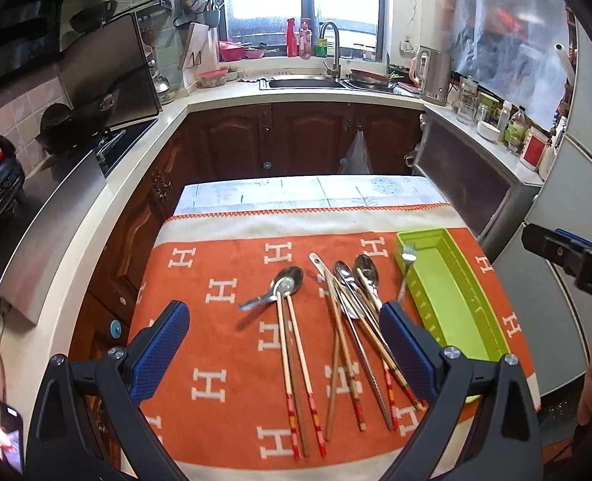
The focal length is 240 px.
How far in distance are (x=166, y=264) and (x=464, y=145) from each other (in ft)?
3.43

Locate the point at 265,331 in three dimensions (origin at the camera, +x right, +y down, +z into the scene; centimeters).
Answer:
(-4.2, 12.7, 31.8)

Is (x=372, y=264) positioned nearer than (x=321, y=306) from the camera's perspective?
No

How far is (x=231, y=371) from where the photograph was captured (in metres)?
0.28

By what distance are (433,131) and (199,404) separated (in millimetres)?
1226

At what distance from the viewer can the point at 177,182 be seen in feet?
2.51

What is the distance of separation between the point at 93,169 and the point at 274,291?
0.44 metres

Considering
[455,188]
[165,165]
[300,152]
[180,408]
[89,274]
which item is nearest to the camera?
[180,408]

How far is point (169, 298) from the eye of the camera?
1.121ft

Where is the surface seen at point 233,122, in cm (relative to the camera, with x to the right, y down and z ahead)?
(-25.6, -48.5, 88.7)

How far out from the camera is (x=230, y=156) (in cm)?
99.9

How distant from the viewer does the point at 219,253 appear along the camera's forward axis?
40.9 cm

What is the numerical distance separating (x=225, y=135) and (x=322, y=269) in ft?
2.68

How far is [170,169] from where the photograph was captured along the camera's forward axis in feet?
2.30

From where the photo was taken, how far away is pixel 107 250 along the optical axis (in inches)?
14.06

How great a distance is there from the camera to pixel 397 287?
0.37 metres

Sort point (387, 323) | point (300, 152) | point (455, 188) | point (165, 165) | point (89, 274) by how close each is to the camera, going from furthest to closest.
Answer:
1. point (300, 152)
2. point (455, 188)
3. point (165, 165)
4. point (89, 274)
5. point (387, 323)

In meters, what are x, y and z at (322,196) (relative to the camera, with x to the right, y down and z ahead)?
(0.060, -0.099, 0.531)

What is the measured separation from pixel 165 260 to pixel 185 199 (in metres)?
0.18

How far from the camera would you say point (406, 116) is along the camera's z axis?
95.2 cm

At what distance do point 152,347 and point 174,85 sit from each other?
1.19 m

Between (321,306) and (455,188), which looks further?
(455,188)

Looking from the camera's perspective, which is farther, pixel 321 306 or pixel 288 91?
pixel 288 91
